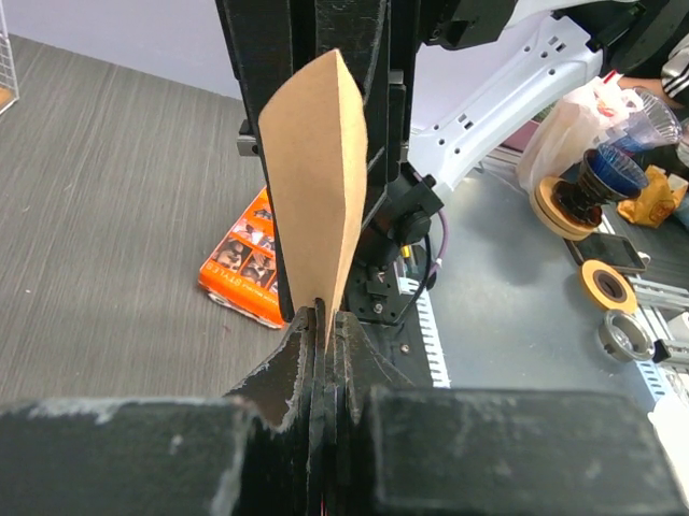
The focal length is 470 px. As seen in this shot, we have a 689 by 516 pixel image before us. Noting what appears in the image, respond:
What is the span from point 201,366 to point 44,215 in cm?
22.0

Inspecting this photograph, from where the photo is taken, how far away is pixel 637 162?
2.520 feet

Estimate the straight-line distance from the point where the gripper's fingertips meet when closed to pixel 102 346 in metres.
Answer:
0.331

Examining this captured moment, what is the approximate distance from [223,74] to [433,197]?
1.287 feet

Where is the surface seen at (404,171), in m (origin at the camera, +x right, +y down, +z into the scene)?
(0.060, -0.087, 0.472)

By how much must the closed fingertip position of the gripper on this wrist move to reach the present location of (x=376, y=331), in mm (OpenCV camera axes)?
(41, 64, 376)

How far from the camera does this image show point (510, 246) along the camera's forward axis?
0.731 meters

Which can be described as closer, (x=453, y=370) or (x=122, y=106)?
(x=453, y=370)

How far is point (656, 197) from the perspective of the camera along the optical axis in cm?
250.1

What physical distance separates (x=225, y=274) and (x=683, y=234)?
8.863 ft

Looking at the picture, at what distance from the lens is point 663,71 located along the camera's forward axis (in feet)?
1.484

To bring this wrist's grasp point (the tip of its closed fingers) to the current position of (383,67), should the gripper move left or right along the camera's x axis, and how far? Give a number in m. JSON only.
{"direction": "right", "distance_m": 0.020}

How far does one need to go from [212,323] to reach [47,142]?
0.282 metres

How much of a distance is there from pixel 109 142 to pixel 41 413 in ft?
1.936

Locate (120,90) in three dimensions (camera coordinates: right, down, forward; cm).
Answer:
(-29.5, -22.0, 60.2)

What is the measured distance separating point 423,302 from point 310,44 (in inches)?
18.17

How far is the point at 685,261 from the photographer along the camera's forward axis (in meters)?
2.300

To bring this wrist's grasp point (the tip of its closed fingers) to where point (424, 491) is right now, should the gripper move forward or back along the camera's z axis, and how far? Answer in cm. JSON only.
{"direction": "back", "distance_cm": 11.7}

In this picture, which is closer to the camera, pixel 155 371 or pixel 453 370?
pixel 155 371

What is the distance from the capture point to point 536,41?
1.444 feet

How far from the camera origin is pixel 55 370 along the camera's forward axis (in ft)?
1.232

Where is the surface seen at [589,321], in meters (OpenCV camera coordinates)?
(0.364, 0.095, 0.694)

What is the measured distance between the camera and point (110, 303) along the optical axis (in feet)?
1.402

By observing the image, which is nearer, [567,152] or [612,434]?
[612,434]

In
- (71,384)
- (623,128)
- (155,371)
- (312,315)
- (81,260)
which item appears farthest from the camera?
(623,128)

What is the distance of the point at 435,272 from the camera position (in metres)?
0.618

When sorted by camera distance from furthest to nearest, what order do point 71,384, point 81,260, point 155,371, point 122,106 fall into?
point 122,106, point 81,260, point 155,371, point 71,384
